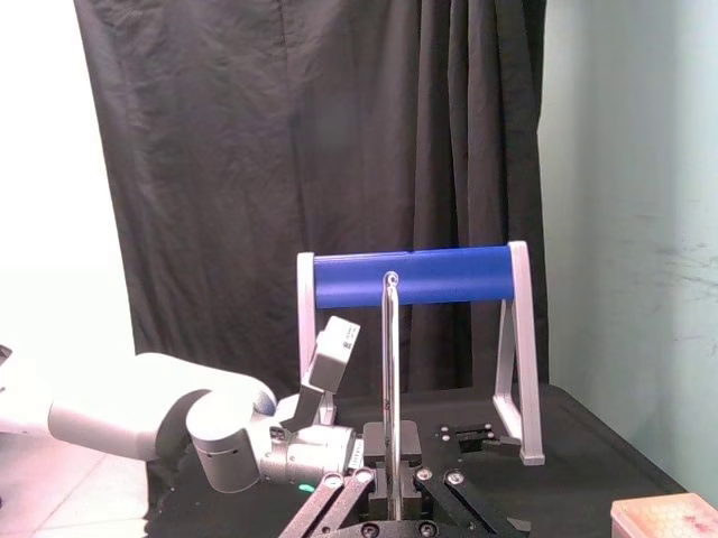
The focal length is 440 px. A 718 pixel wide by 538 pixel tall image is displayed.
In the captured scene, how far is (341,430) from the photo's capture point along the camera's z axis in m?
0.397

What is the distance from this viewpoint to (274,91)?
1.263 meters

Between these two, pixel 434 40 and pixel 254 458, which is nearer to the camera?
pixel 254 458

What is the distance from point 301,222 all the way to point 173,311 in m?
0.572

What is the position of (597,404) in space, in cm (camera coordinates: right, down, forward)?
(61.2, 33.5, 114.7)

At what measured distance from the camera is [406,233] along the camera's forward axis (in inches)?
45.53

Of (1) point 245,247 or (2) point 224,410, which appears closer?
(2) point 224,410

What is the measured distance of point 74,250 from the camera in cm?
160.5

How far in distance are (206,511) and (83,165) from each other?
143.7 centimetres

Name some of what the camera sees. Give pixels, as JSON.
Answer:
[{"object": "thermometer", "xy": [390, 370]}]

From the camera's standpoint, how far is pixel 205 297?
1451mm

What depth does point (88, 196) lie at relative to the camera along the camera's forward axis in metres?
1.539

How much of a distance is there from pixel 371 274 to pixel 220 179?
952 millimetres

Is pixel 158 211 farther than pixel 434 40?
Yes

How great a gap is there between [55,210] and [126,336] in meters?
0.528

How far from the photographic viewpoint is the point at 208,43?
1300 millimetres

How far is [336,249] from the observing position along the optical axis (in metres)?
1.290

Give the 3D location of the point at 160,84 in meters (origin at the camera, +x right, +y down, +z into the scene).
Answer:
(-0.634, -0.601, 1.373)
